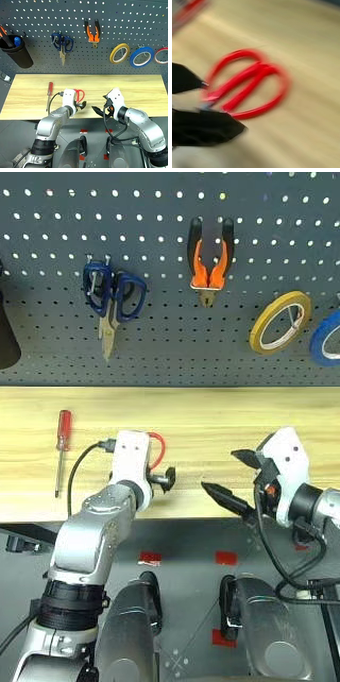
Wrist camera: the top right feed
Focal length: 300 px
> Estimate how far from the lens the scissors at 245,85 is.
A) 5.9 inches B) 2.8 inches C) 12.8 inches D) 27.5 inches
C) 12.8 inches
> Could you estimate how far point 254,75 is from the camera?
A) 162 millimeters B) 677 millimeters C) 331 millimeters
C) 331 millimeters
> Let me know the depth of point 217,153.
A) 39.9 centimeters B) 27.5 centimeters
B) 27.5 centimeters
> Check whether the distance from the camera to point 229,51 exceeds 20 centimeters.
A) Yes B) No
A) Yes
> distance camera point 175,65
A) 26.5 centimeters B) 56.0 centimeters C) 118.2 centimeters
A) 26.5 centimeters
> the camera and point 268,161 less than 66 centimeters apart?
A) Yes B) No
A) Yes
